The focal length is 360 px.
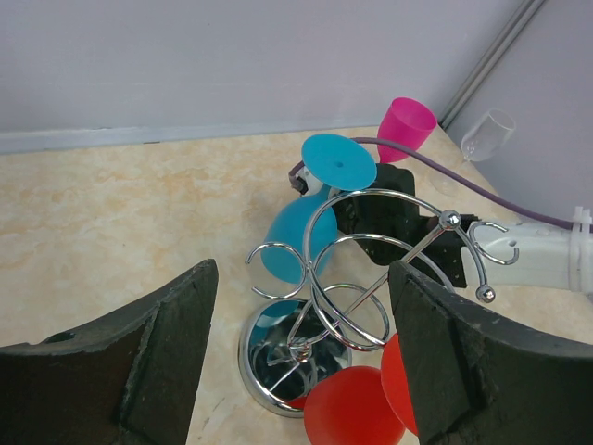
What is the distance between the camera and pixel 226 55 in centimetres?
56.0

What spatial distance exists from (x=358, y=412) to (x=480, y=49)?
82.0 centimetres

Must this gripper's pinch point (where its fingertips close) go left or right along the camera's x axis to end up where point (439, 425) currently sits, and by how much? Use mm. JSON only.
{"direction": "right", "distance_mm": 35}

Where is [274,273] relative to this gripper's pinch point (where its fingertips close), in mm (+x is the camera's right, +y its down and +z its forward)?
(-33, 42, 291)

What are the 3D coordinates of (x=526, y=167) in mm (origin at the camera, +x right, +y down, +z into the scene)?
(508, -126, 808)

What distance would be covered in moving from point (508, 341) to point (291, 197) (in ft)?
1.85

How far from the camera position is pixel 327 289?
0.54m

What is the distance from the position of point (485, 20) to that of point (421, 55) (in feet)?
0.48

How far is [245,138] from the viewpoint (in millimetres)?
677

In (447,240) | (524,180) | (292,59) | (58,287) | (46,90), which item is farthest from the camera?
(524,180)

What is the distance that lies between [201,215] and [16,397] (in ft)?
1.67

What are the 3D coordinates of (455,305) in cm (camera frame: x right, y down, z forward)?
(4.1, 2.2, 9.6)

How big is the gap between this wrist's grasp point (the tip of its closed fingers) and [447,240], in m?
0.28

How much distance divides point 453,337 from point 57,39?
1.842 ft

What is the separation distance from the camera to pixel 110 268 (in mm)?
458

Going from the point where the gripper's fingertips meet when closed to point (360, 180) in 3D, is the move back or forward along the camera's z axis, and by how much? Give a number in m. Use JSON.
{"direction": "forward", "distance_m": 0.183}

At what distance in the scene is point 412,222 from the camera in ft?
1.37

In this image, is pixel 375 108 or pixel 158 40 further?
pixel 375 108

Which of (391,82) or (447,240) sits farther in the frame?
(391,82)

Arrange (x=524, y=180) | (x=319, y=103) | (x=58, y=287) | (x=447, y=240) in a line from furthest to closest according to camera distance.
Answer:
(x=524, y=180)
(x=319, y=103)
(x=58, y=287)
(x=447, y=240)

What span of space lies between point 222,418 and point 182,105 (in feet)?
1.56

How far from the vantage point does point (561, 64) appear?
71.6 centimetres

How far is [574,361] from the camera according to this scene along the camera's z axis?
47mm

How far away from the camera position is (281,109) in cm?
70.2

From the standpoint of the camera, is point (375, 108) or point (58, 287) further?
point (375, 108)

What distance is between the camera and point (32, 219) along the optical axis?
0.46 metres

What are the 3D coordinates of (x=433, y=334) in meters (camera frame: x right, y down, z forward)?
(0.036, 0.030, 0.098)
